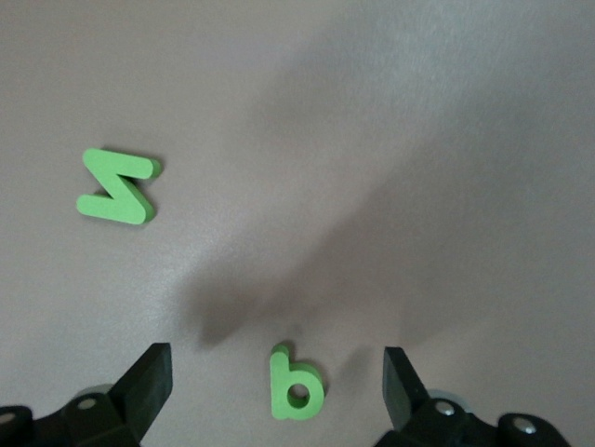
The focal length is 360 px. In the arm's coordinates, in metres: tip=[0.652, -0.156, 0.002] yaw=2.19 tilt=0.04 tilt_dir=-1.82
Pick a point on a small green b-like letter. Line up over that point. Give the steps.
Small green b-like letter: pixel (288, 374)
Going straight down, the gripper lands at: (277, 363)
Error right in the picture: about 0.005 m
Error up in the picture: about -0.005 m
Picture right, in the arm's axes = (cos(yaw), sin(yaw)) = (cos(2.19), sin(2.19)) = (-0.580, 0.814)
Picture up, in the arm's axes = (-sin(yaw), cos(yaw)) = (-0.814, -0.580)
Move = error right * picture right + error up * picture up = 0.005 * (-0.580, 0.814) + (-0.005) * (-0.814, -0.580) = (0.001, 0.007) m
Goal = tip + move = (0.652, -0.156) + (0.001, 0.007) = (0.653, -0.149) m
Length of the move = sqrt(0.001^2 + 0.007^2) = 0.007 m
Lined up to begin with (within 0.02 m)? 0.007 < 0.02, so yes
